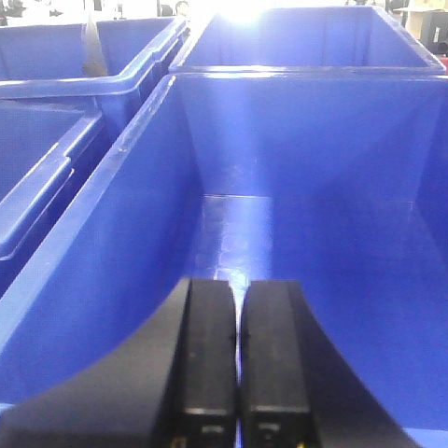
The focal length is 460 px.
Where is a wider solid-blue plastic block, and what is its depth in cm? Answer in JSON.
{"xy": [357, 39], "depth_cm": 90.4}
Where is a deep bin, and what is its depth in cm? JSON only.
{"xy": [382, 191], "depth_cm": 60.2}
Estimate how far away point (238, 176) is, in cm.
61.6
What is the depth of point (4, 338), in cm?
21.0
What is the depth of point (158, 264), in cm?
46.5
